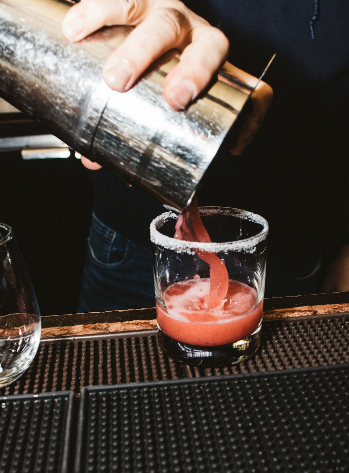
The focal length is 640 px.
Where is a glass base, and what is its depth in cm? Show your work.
Location: (210, 352)
Edge pixels: (163, 351), (256, 350)
Size in the image = sqrt((256 - 163)^2 + (351 - 350)^2) = 93 px
Real size ≈ 6.9 cm
Distance from the camera = focal length * real size / size in the image = 640 * 6.9 / 93 = 47.5 cm
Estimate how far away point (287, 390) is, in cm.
44.4
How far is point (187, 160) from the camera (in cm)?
42.8
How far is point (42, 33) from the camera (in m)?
0.443
